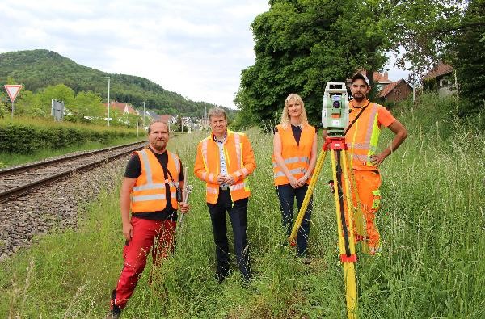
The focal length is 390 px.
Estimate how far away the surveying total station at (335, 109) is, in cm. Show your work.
Endpoints: (336, 82), (335, 136)
Actual span: about 36.6 cm
Span in pixels = sqrt((336 - 335)^2 + (136 - 82)^2) = 54 px
Distance from the camera = focal length * actual span / span in pixels = 390 * 36.6 / 54 = 264.3 cm
